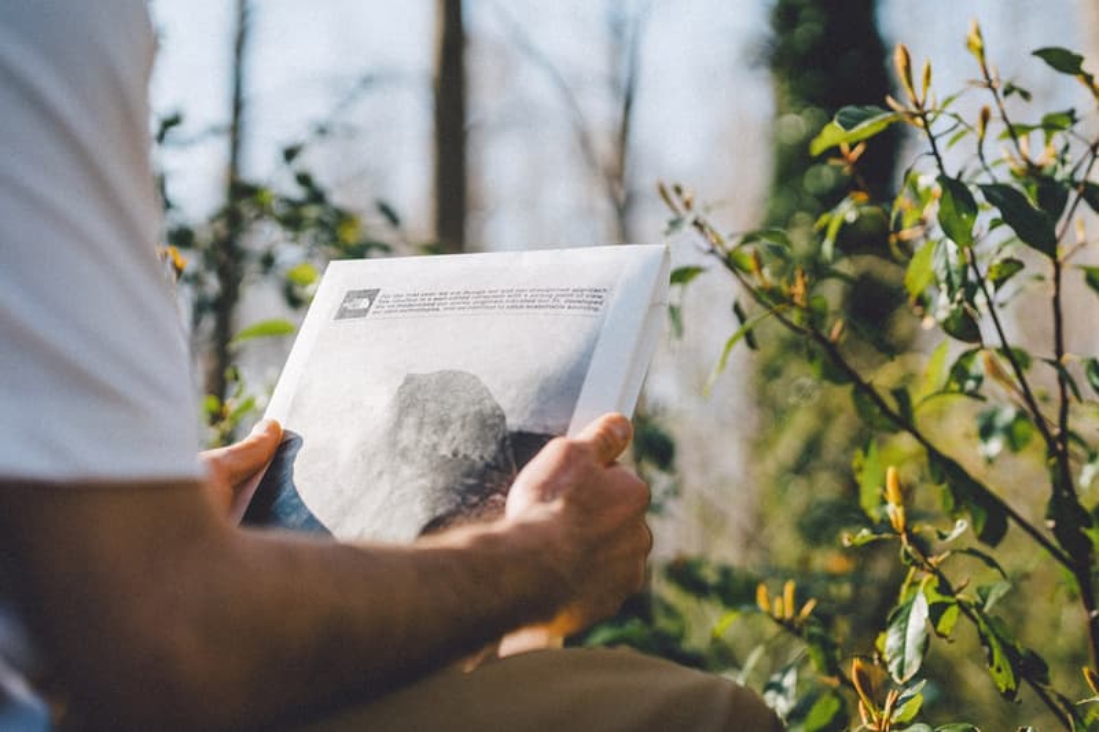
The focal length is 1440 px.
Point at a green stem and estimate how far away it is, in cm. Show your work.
Position in the image: (878, 397)
Edge pixels: (694, 227), (1073, 567)
Span in the image = sqrt((1073 - 694)**2 + (567 - 227)**2) = 509 px
Physical span ~ 36.3 cm
Distance = focal length * physical span / span in the image = 1440 * 36.3 / 509 = 102.7 cm
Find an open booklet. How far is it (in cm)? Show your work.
Position in the image: (451, 382)
Edge pixels: (245, 518), (665, 267)
Span in the image = sqrt((665 - 245)**2 + (518 - 267)**2) = 489 px
Physical span ~ 27.7 cm
Distance = focal length * physical span / span in the image = 1440 * 27.7 / 489 = 81.6 cm
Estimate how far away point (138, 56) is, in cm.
62.3
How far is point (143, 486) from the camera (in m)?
0.595
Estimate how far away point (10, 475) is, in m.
0.577
